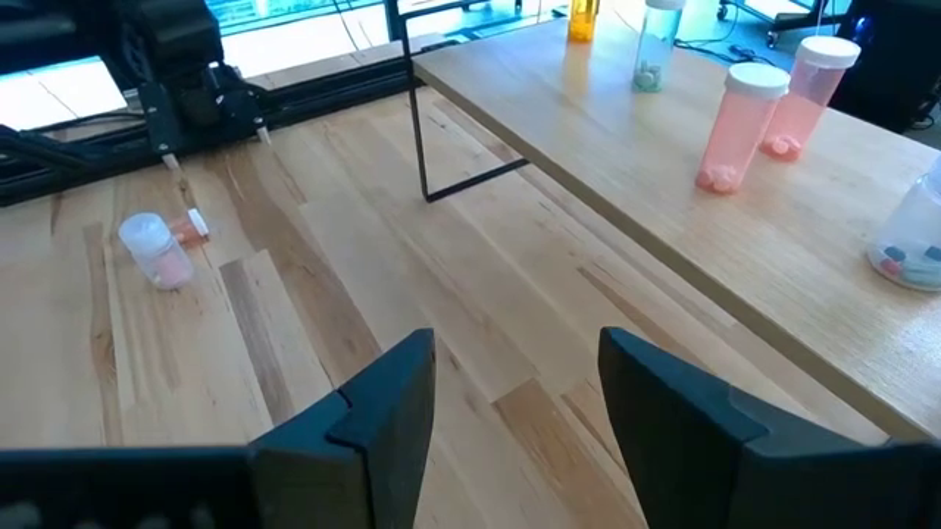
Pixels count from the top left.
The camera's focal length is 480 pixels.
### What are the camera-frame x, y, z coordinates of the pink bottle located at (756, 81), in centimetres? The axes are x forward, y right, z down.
21.3, 12.4, -8.3

